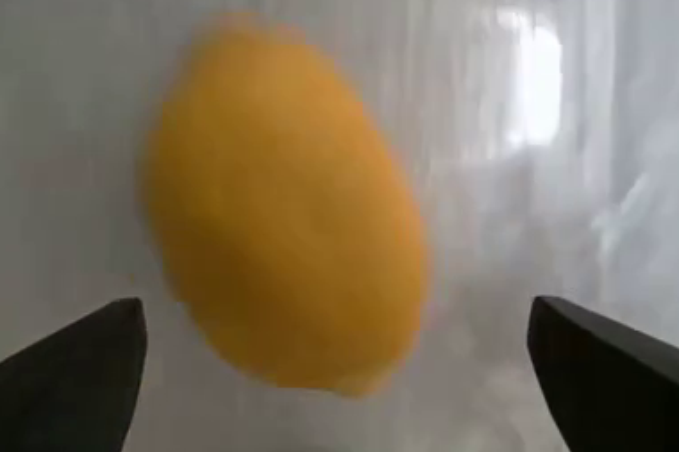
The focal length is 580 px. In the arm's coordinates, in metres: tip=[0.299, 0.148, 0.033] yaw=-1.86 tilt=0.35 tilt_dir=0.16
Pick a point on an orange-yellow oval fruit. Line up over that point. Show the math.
Orange-yellow oval fruit: pixel (286, 208)
Going straight down, the gripper lands at: (346, 287)
Offset right in the image ≈ -0.016 m
Offset up in the image ≈ 0.021 m
Image right, in the arm's axes = (cos(yaw), sin(yaw)) = (cos(-1.86), sin(-1.86)) = (-0.285, -0.958)
Image up, in the arm's axes = (-sin(yaw), cos(yaw)) = (0.958, -0.285)
Move = offset right · image right + offset up · image up = -0.016 · (-0.285, -0.958) + 0.021 · (0.958, -0.285) = (0.025, 0.009) m
Target = tip + move = (0.299, 0.148) + (0.025, 0.009) = (0.324, 0.157) m
Length of the move = √(0.025² + 0.009²) = 0.027 m
Already lined up (within 0.02 m)? 0.027 ≥ 0.02, so no
